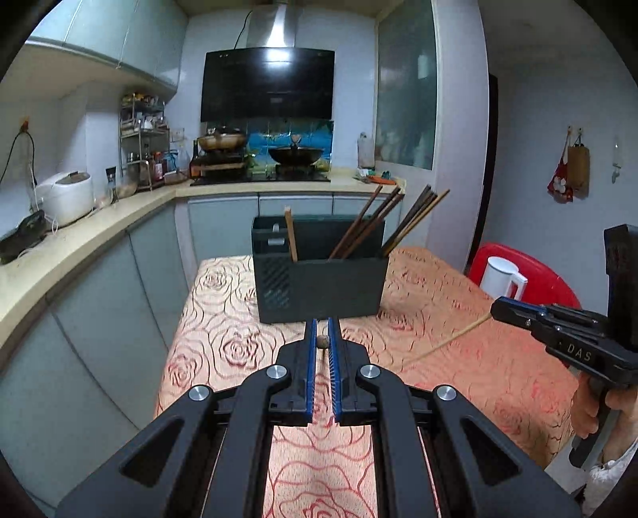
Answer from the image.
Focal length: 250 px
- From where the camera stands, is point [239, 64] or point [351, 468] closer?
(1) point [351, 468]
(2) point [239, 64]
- 1
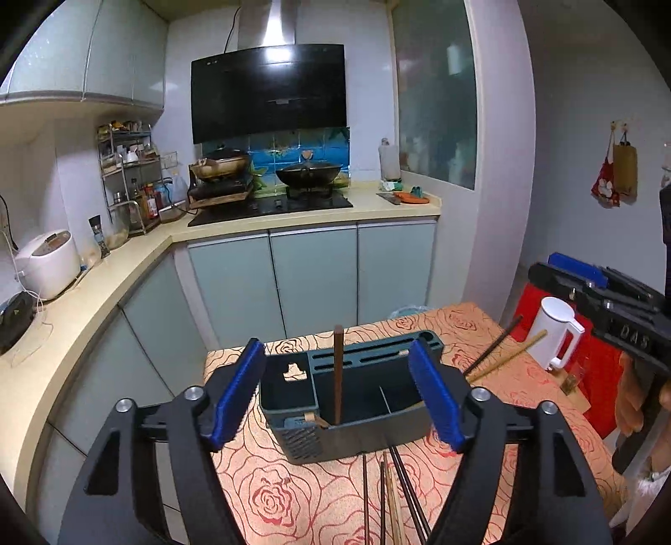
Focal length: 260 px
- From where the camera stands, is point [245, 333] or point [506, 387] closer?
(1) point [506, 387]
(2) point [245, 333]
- 1
